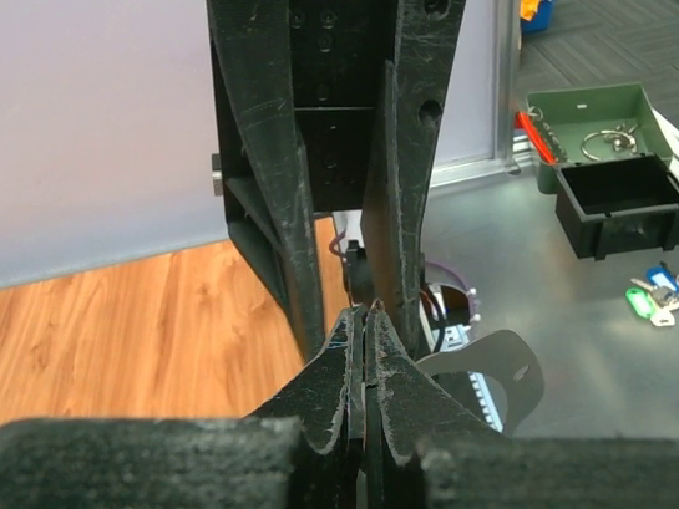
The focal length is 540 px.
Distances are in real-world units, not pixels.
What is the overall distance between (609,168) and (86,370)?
760mm

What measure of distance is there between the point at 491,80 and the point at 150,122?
510 millimetres

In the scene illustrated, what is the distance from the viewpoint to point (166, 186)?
0.86 metres

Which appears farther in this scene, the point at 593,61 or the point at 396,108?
the point at 593,61

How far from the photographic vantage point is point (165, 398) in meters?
0.67

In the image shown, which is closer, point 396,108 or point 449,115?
point 396,108

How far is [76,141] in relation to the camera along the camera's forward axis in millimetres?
795

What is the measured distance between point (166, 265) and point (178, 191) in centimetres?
12.2

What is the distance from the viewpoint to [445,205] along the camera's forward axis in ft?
2.73

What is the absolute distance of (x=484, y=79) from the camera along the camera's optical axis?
806mm

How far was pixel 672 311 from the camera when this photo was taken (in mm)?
620

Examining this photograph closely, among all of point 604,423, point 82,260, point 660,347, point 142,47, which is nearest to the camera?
point 604,423

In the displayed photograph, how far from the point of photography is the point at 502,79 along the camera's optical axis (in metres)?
0.80

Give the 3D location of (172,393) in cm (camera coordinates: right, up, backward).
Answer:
(-20.4, -17.1, -66.9)

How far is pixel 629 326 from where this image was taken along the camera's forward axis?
2.031 feet

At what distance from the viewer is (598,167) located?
2.401ft

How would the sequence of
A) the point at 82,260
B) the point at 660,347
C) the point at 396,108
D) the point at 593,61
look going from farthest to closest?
the point at 593,61 → the point at 82,260 → the point at 660,347 → the point at 396,108

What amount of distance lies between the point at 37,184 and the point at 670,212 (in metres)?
0.89

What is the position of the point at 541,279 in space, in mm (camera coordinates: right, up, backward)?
(266, -33, -696)

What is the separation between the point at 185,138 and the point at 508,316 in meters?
0.53

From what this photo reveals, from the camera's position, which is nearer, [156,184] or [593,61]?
[156,184]

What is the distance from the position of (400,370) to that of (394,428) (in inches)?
1.09

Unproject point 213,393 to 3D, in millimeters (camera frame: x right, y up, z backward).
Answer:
(-151, -169, -658)
